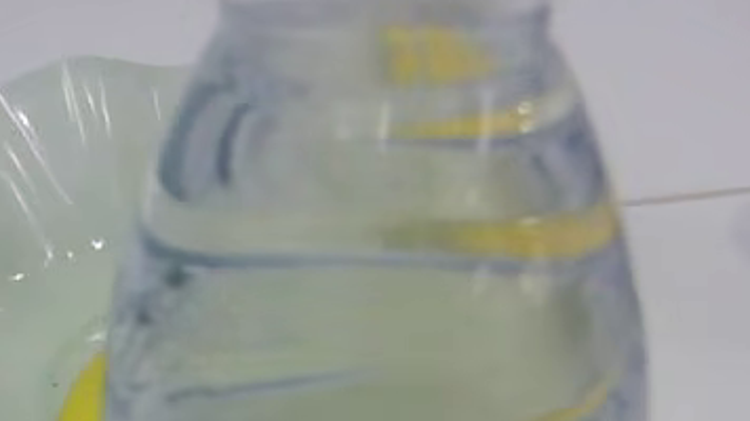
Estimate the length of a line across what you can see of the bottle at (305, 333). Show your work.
True span ≈ 16.2 cm
Edge pixels: (110, 333), (641, 333)
Apparent span = 641 - 110 = 531 px
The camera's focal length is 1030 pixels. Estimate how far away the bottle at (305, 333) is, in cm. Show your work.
Distance from the camera = focal length · true span / apparent span = 1030 · 16.2 / 531 = 31.4 cm
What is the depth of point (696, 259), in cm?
36.2
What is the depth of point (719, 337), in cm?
32.3
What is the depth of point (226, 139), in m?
0.392
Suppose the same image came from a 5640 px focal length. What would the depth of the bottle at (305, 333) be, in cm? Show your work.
Distance from the camera = focal length · true span / apparent span = 5640 · 16.2 / 531 = 172.1 cm
